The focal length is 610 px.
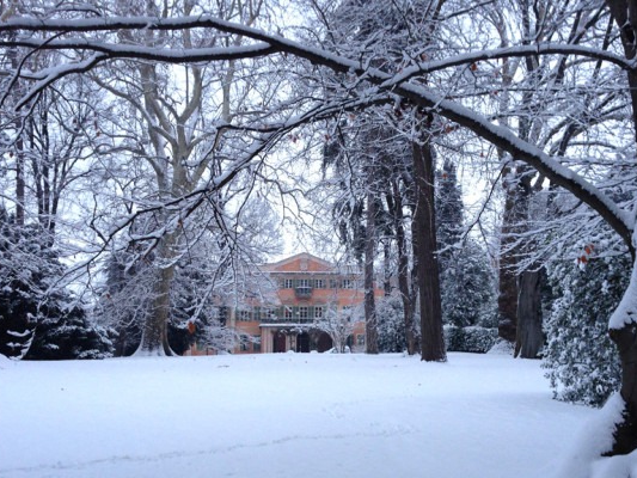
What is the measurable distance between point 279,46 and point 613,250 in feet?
14.5

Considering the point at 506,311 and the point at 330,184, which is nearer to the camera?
the point at 330,184

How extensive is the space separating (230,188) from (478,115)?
3433 millimetres

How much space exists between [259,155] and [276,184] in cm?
39

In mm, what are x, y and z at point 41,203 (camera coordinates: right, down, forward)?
(-7920, -1007, 17337)

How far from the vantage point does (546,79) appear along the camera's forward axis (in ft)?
19.4

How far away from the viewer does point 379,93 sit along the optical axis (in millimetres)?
4834

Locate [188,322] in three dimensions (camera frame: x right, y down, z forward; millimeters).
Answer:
(-1075, 686, 5005)

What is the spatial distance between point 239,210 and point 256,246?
603 cm

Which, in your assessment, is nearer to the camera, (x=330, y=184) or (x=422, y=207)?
(x=330, y=184)

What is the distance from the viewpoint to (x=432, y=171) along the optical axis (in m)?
12.9

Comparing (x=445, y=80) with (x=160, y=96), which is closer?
(x=445, y=80)

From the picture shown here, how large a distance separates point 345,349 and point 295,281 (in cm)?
1799

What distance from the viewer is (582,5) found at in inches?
245

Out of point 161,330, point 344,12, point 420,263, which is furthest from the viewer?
point 161,330

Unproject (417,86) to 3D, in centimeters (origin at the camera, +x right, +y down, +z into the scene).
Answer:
(76, -117, 466)

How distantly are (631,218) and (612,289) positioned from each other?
279 cm

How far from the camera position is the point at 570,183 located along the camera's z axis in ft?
14.4

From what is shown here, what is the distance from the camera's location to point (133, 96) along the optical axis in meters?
14.4

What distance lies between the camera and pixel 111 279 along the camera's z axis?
22163mm

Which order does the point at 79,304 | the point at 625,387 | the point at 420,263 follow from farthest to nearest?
the point at 420,263 → the point at 79,304 → the point at 625,387

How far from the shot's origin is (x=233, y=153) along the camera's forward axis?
6329mm

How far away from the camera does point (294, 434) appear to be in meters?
5.73
